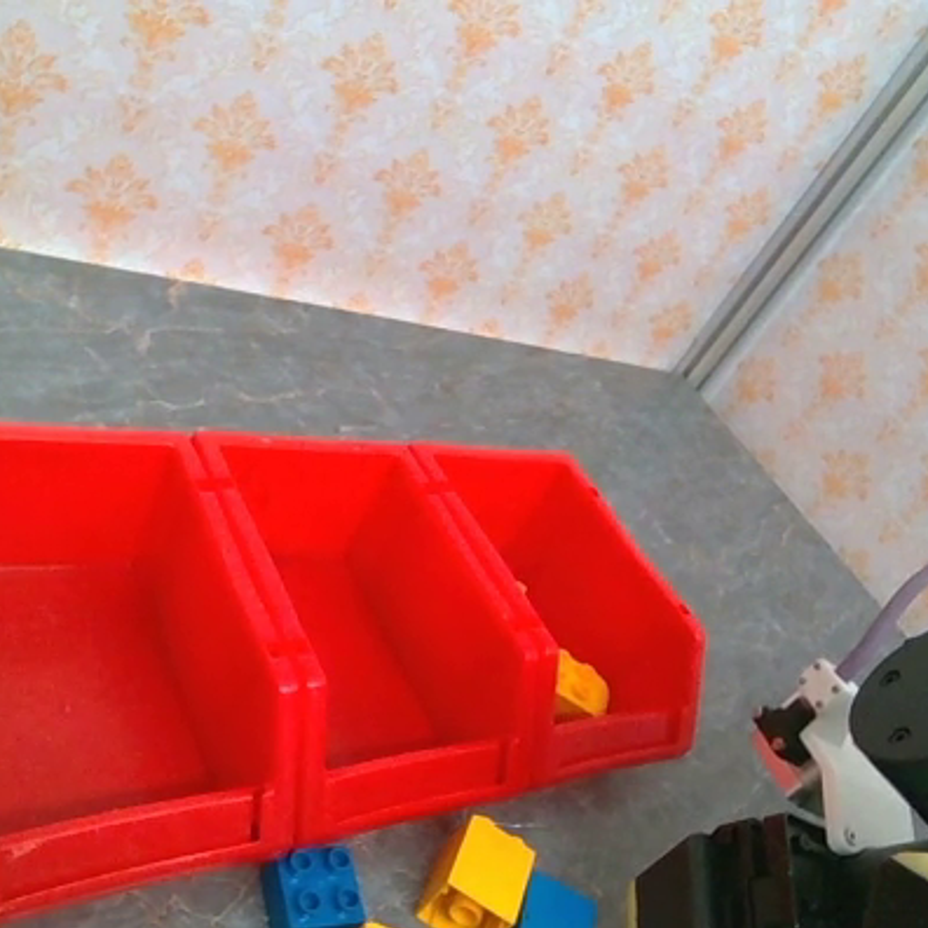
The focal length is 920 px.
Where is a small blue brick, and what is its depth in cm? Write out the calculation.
Pixel: (312, 903)
Endpoints: (265, 905), (357, 889)
Apparent size = √((357 - 265)² + (905 - 889)²) = 93 px
Real size ≈ 3.6 cm
Depth = focal length × real size / apparent size = 920 × 3.6 / 93 = 35.6 cm
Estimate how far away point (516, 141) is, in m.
0.713
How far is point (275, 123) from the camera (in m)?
0.627
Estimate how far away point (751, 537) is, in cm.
76.1
